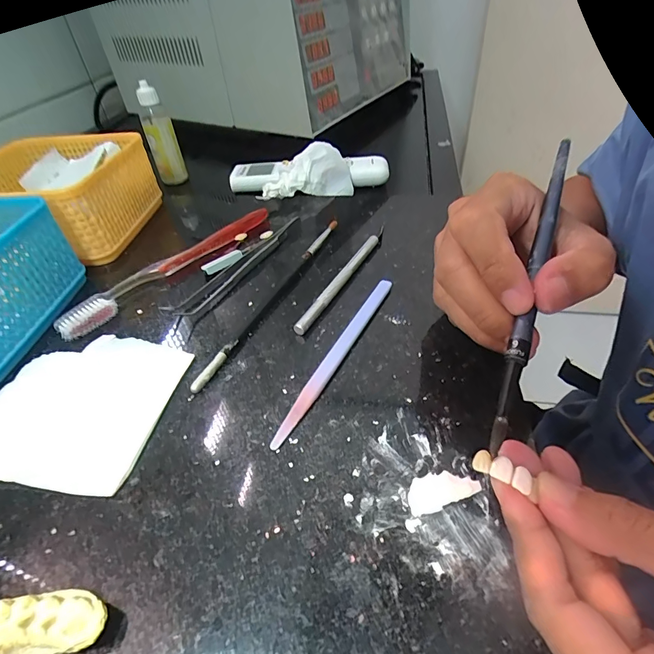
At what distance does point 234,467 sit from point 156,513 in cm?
3.7

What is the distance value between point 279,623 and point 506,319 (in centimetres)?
14.7

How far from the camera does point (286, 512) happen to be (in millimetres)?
167

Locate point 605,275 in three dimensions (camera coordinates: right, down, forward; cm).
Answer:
(11.2, -2.1, 15.7)

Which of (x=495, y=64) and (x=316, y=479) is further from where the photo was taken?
(x=495, y=64)

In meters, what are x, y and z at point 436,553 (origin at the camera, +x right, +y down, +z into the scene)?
(0.043, 0.088, 0.152)

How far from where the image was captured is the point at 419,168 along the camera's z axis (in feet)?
2.745

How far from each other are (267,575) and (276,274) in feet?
0.648

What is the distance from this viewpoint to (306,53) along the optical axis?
0.458 meters

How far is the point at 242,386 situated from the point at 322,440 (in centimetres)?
5.7

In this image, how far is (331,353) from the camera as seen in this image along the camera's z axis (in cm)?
22.8

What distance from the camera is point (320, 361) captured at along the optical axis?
225mm

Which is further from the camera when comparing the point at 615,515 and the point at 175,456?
the point at 175,456

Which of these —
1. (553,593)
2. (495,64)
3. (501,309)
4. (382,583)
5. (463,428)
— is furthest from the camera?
(495,64)

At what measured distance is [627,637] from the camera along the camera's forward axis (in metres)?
0.122

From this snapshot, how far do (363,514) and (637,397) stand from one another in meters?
0.202

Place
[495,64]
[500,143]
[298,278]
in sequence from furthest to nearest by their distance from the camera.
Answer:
[500,143] → [495,64] → [298,278]

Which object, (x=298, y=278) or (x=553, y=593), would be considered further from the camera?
(x=298, y=278)

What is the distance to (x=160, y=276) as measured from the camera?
298 mm

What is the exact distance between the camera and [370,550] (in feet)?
0.506

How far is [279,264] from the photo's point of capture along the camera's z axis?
0.303 metres

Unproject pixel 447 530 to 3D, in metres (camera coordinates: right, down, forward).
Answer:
(0.049, 0.082, 0.158)

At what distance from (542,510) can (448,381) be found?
0.267 ft
